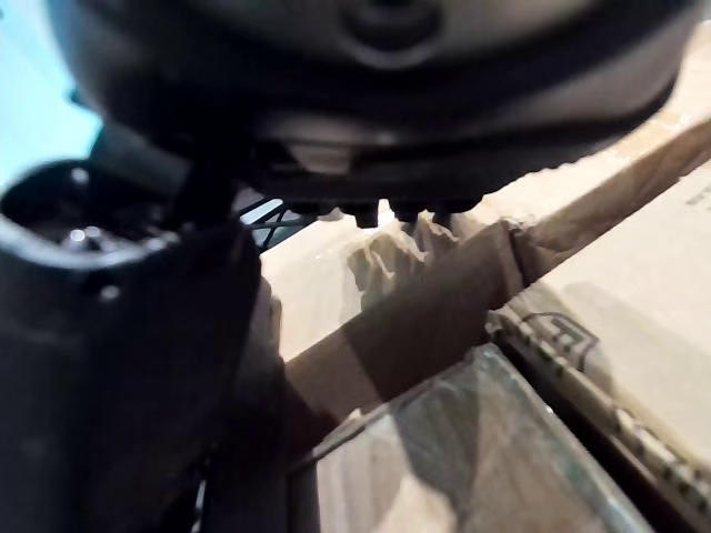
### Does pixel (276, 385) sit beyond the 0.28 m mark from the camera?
nope

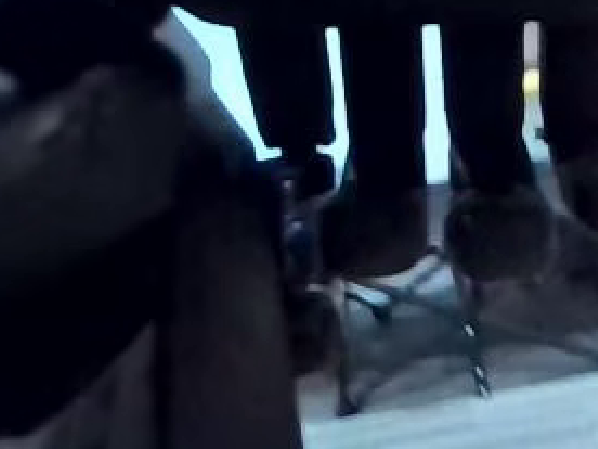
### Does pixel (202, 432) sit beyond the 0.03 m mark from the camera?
yep

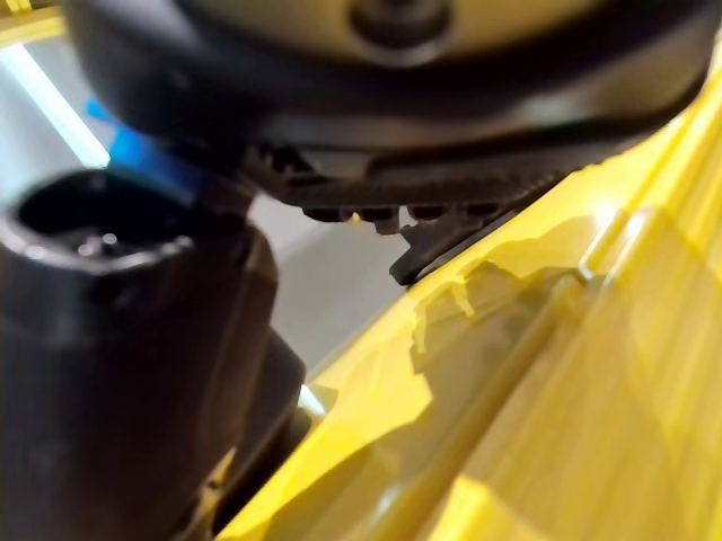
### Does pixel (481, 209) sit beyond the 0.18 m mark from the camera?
nope

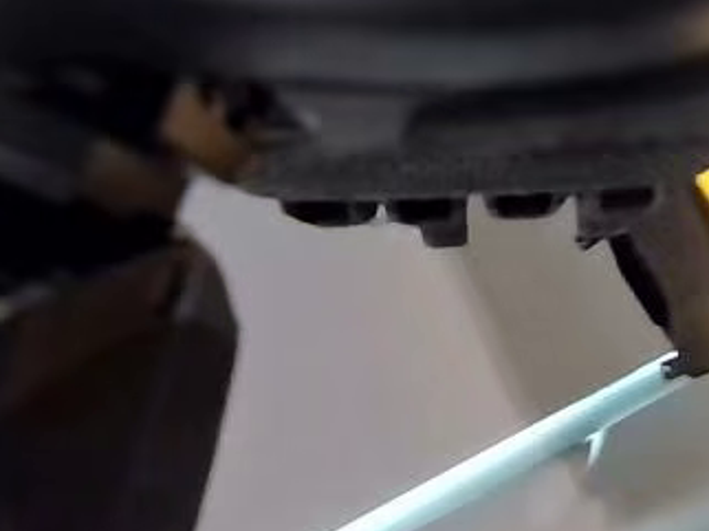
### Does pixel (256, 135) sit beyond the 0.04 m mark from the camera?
yep

